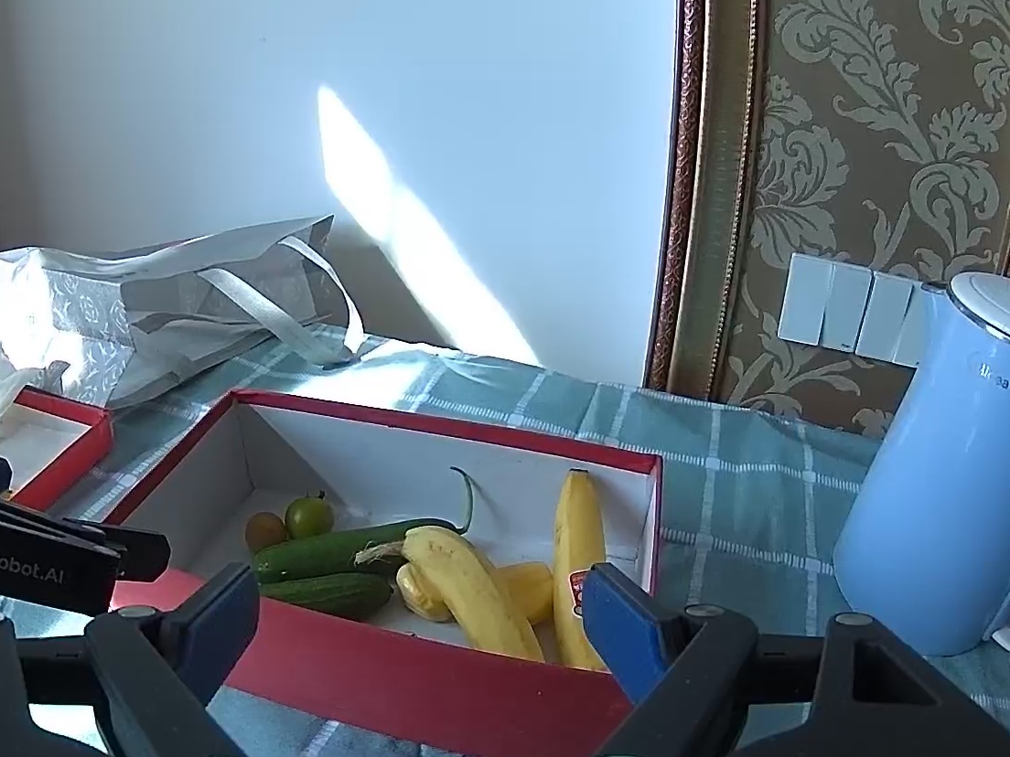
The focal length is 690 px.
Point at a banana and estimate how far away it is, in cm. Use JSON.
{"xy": [440, 555], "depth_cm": 39.6}
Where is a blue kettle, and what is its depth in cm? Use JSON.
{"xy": [949, 530], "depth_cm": 32.6}
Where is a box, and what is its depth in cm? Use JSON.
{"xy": [400, 675], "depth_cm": 31.0}
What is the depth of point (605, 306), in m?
0.782
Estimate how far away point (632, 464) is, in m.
0.416
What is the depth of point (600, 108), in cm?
66.3
